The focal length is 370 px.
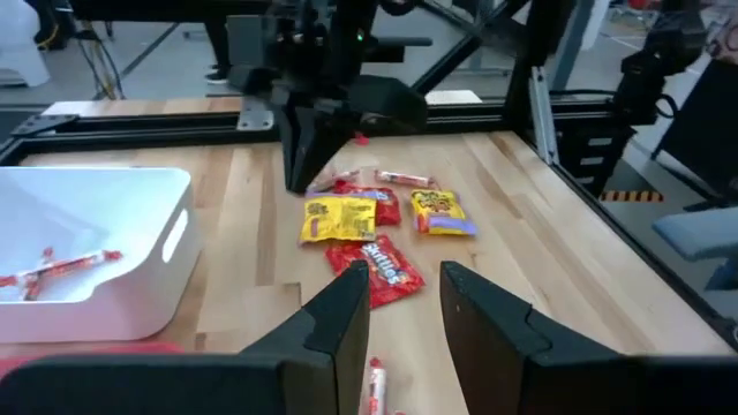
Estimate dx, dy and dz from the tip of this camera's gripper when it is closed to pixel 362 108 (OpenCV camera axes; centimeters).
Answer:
(-1.7, -8.9, 14.7)

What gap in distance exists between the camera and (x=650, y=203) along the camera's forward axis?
203.4 cm

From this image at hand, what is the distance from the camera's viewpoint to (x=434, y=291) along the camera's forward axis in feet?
1.166

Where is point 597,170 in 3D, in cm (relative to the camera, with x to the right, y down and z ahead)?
(42.7, -7.8, 70.3)

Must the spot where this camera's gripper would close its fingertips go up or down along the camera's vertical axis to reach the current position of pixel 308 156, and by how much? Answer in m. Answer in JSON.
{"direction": "up", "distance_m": 0.065}

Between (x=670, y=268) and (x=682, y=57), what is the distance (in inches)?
16.20

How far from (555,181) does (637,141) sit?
263.2 centimetres

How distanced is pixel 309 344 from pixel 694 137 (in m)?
2.819

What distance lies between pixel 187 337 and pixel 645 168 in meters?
2.766

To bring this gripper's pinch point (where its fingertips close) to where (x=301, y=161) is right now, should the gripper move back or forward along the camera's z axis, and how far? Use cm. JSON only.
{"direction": "forward", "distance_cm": 20.5}

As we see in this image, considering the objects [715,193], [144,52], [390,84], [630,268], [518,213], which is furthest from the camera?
[144,52]

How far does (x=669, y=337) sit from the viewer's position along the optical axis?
324 mm

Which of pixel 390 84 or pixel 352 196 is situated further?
pixel 352 196

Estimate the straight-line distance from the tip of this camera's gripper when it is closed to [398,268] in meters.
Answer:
0.262

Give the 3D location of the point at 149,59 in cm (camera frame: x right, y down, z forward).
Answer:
(-192.6, -131.1, 319.4)

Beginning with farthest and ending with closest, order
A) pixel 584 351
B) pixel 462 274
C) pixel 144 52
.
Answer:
pixel 144 52, pixel 462 274, pixel 584 351

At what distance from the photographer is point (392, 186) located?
488mm

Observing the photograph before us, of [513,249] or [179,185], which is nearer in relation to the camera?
[179,185]

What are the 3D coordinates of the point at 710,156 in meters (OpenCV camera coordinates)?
(1.869, -0.304, 2.042)

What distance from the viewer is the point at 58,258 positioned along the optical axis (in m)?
0.355

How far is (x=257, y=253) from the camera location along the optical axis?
38.4 centimetres

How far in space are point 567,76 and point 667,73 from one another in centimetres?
189.0

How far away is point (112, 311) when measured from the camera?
270mm

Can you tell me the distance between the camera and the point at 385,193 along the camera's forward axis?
45.0 cm

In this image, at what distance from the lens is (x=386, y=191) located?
45.3 cm

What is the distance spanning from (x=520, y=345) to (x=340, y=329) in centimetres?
3.0

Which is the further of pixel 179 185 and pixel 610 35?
pixel 610 35
